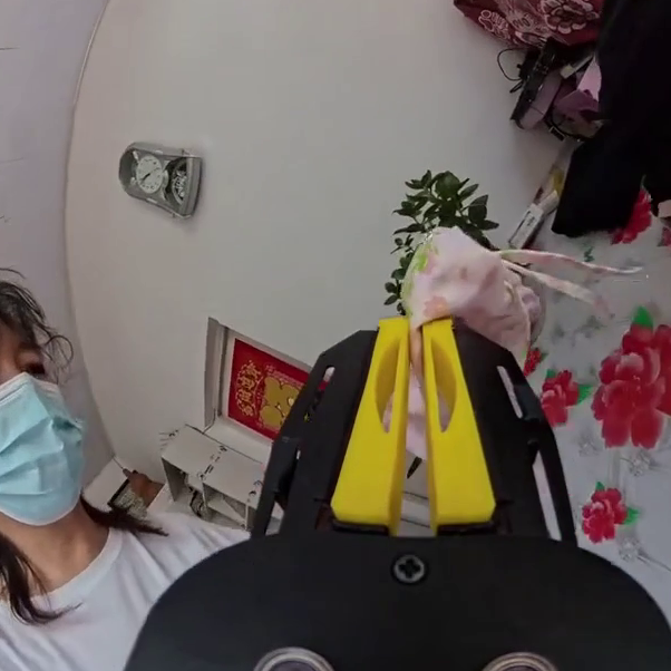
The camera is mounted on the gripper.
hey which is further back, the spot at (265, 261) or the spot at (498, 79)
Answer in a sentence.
For the spot at (265, 261) versus the spot at (498, 79), the deeper object is the spot at (265, 261).
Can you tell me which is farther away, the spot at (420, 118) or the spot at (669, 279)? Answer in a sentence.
Of the spot at (420, 118) and the spot at (669, 279), the more distant from the viewpoint is the spot at (420, 118).
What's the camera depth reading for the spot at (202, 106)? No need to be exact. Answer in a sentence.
Relative to the camera, the spot at (202, 106) sits at a depth of 1.4m.
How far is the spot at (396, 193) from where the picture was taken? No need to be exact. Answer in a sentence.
From the lens, the spot at (396, 193) is about 1.3m away.
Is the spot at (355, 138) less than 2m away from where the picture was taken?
yes
